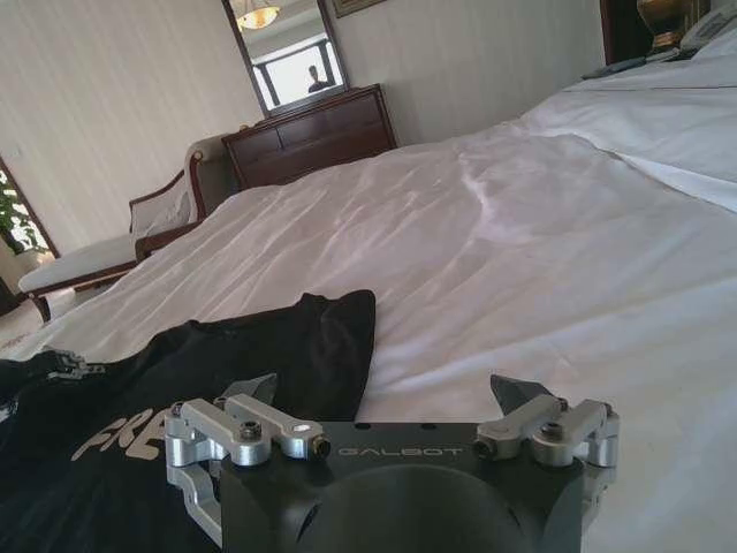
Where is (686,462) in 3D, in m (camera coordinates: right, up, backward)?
(0.181, -0.102, -0.251)

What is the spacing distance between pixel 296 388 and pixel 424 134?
3.360m

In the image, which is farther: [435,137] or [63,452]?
[435,137]

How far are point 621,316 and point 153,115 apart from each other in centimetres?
398.1

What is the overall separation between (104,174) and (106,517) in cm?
416.6

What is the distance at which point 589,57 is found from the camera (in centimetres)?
317.4

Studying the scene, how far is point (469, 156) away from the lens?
3.945 feet

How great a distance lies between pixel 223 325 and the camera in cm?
57.1

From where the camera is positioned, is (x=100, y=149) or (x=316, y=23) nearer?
(x=316, y=23)

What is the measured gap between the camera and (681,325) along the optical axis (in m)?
0.340

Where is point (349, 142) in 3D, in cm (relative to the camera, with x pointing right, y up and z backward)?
(-9.7, 94.9, -310.1)

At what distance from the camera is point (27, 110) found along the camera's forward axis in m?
3.645

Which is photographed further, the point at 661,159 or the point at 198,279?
the point at 198,279

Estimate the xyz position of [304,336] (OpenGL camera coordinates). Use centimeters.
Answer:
(-6.5, -6.2, -49.9)

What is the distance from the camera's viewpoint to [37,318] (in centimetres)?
373.9

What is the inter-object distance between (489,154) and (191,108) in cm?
312.6

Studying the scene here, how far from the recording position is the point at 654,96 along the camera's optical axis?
0.817 metres

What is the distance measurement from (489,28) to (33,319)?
4.257m

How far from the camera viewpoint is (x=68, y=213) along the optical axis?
3.977 m

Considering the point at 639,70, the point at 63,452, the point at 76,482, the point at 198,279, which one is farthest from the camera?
the point at 639,70

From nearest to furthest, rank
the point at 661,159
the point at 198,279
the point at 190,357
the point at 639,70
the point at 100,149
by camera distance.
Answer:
the point at 190,357, the point at 661,159, the point at 198,279, the point at 639,70, the point at 100,149

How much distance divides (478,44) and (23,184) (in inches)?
155.06

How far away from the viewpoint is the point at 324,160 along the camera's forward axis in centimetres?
316.1
